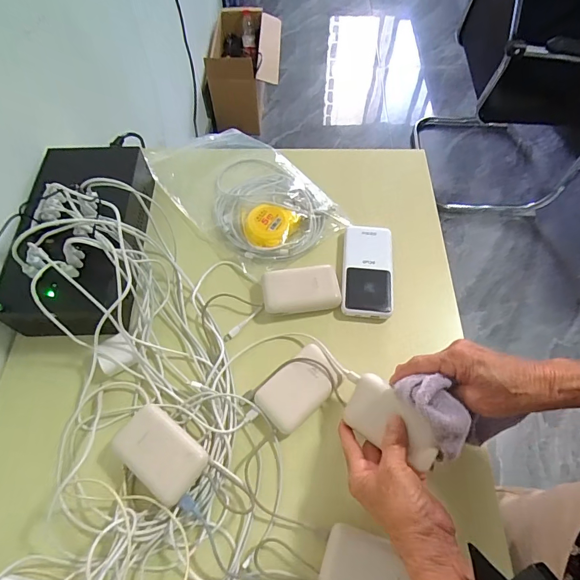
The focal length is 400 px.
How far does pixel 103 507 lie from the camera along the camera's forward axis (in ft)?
1.41

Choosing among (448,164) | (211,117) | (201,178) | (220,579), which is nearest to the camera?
(220,579)

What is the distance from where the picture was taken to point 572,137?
128.0 centimetres

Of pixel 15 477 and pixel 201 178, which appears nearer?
pixel 15 477

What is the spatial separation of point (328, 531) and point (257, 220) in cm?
39.8

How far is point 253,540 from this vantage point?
41.5cm

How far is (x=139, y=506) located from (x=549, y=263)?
1.54 metres

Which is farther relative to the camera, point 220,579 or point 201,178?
point 201,178

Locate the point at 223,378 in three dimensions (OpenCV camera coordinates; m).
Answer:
(-0.084, 0.110, 0.496)

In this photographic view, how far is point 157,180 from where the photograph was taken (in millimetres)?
656

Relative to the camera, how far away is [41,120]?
4.095 ft

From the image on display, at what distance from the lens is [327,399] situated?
483mm

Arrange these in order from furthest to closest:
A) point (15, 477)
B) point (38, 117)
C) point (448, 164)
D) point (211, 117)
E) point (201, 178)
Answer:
point (211, 117) → point (448, 164) → point (38, 117) → point (201, 178) → point (15, 477)

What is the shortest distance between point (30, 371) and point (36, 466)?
117 mm

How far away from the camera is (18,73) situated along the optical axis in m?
1.13

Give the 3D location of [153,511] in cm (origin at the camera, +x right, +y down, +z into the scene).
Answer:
(-14.6, 23.6, 42.1)

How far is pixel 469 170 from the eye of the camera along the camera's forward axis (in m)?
1.63

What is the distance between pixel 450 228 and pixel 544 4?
703 mm

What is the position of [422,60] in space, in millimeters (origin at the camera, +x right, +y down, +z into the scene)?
(662, -1143, 1966)

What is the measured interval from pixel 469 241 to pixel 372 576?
132.1 centimetres

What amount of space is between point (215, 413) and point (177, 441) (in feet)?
0.18

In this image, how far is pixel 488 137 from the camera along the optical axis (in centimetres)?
170.3

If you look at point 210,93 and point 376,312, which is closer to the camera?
point 376,312
